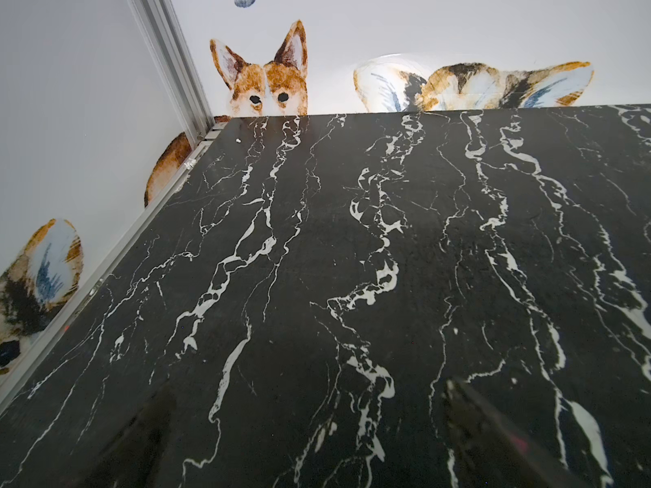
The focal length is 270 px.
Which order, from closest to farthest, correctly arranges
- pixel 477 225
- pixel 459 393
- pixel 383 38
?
pixel 459 393 < pixel 477 225 < pixel 383 38

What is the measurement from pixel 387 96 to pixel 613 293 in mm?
329

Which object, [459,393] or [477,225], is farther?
[477,225]

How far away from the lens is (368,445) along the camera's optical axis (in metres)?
0.146

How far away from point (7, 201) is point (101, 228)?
0.271 ft

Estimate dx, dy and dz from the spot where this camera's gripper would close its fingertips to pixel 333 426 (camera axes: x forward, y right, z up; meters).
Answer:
(0.056, 0.009, -0.045)

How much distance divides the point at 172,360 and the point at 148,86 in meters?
0.338

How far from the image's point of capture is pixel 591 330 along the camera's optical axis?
176 mm

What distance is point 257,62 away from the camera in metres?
0.394

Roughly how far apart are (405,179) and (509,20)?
9.24 inches

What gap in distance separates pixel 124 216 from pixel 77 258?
0.070 meters

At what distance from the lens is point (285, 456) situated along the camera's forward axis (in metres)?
0.145

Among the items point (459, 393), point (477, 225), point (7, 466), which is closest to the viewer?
point (459, 393)

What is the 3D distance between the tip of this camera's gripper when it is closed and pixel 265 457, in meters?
0.081

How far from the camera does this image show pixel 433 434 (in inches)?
5.80

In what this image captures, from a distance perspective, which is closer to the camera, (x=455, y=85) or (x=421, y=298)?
(x=421, y=298)

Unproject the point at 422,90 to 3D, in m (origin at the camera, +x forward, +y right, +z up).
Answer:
(0.391, 0.135, 0.204)

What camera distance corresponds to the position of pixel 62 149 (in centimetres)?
25.4

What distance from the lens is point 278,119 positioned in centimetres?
40.0

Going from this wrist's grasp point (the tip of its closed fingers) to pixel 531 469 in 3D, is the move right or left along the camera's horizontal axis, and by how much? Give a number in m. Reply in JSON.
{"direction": "right", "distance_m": 0.051}

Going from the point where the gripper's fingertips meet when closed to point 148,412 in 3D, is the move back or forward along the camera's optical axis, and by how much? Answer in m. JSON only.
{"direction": "back", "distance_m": 0.021}

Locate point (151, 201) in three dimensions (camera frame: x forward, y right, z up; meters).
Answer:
(0.356, -0.235, 0.053)

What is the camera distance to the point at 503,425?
7.5cm

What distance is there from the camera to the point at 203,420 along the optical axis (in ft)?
0.519

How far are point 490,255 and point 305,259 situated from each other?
0.469 feet

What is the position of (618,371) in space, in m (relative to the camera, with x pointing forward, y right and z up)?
(0.160, 0.160, -0.065)

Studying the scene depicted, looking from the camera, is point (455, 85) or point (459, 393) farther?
point (455, 85)
